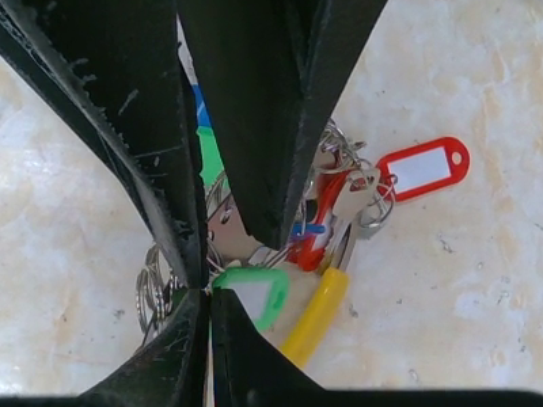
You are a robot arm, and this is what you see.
If you cropped rows off the bottom of the photo one at a time, which of the red tag near <432, 166> or the green tag near <259, 295> would disappear first?
The green tag
If you rotated this photo by 180 degrees, would the red tag near <432, 166> be the lower of the two, compared with the green tag near <259, 295>?
Yes
To decrease the gap between the red tag near <432, 166> and the green tag near <259, 295> by moving only the red tag near <432, 166>, do I sweep it right or left in the image?
Left
If the gripper moved left, as seen from its wrist camera, would that carry it toward the red tag near <432, 166>?
No
